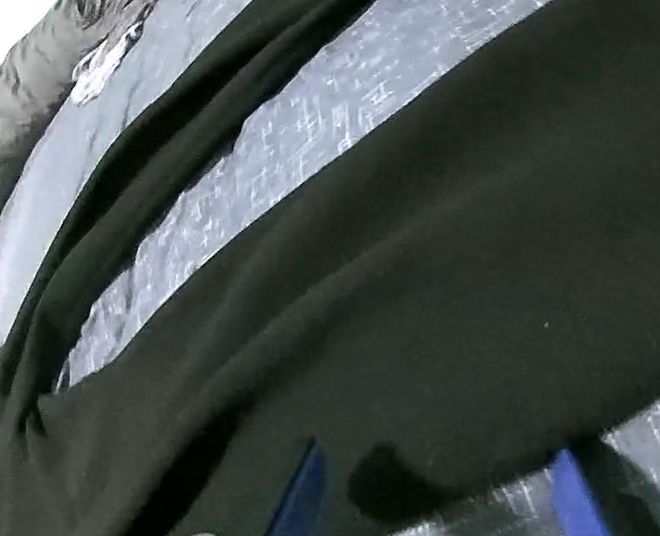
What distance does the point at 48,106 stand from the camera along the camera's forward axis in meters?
0.941

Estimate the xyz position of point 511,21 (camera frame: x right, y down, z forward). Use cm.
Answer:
(6.9, -10.4, 18.2)

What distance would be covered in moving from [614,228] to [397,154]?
0.227 ft

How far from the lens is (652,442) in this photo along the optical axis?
0.087 meters

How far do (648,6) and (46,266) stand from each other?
18.60 inches

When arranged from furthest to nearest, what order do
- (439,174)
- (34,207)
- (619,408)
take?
(34,207)
(439,174)
(619,408)

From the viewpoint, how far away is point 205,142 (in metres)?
0.338

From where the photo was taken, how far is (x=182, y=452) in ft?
0.596

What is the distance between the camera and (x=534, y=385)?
10.7 centimetres

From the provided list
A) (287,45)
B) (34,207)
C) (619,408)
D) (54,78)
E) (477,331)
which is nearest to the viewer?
(619,408)

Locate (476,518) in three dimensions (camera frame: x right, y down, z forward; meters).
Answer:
(0.034, 0.061, 0.110)

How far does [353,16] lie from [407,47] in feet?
0.251

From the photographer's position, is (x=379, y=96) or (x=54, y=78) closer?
(x=379, y=96)

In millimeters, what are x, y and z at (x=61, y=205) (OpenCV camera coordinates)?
(-366, -90, 614)

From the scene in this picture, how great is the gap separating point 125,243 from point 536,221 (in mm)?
332

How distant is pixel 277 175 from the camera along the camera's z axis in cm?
26.6

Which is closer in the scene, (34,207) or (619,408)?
(619,408)

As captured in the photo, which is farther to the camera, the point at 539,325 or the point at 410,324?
the point at 410,324

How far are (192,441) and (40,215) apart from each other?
685 millimetres

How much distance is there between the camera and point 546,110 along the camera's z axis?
127 millimetres

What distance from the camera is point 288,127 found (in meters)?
0.279

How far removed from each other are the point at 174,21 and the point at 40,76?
20.83 inches

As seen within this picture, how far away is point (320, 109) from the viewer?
262 mm
